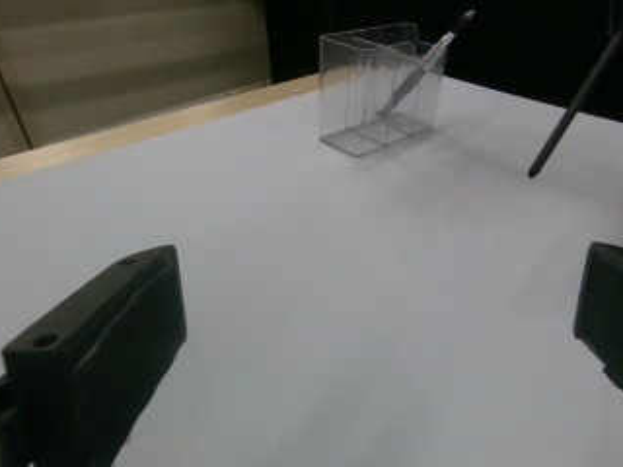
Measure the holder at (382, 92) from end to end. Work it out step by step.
True size ≈ 12.3 cm
Edge pixels: (382, 26), (382, 144)
Size in pixels = 144 - 26 = 118 px
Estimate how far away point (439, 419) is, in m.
0.198
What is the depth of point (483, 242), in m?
0.310
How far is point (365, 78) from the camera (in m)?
0.368
